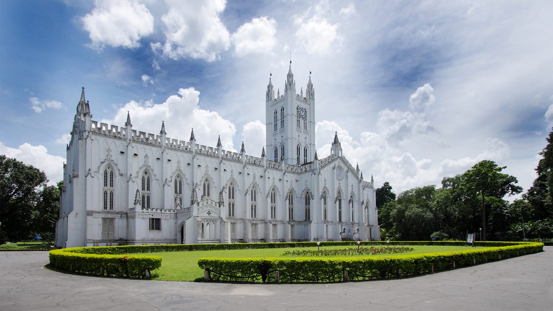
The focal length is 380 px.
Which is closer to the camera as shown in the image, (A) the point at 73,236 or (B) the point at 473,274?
(B) the point at 473,274

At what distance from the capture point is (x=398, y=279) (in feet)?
53.7

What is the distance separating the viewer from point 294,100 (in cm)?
7244

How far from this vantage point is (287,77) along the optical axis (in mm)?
74438

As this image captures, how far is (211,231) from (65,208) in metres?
16.1

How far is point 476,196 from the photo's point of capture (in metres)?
58.8

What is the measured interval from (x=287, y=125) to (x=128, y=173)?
1431 inches

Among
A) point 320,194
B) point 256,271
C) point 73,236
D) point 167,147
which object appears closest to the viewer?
point 256,271

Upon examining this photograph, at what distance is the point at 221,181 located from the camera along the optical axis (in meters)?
49.8

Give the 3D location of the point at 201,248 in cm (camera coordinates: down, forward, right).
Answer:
(887, 3638, -721)

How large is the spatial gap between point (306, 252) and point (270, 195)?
2741cm

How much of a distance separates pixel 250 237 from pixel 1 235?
35.9m

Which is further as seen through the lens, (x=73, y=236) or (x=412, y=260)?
(x=73, y=236)

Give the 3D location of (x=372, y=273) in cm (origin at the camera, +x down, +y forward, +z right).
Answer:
(506, 1634, 413)

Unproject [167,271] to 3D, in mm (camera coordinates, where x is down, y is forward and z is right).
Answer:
(5584, 18234, -5211)

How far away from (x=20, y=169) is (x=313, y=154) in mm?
47908

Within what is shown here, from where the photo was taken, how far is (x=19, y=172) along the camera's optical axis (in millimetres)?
52125

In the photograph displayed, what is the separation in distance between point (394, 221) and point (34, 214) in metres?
57.5

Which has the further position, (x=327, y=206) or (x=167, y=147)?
(x=327, y=206)

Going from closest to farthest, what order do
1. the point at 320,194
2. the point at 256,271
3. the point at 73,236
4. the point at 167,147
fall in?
the point at 256,271 → the point at 73,236 → the point at 167,147 → the point at 320,194

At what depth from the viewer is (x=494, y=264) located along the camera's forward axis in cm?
2341

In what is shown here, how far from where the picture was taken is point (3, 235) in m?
54.9

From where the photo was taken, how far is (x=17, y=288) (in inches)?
558
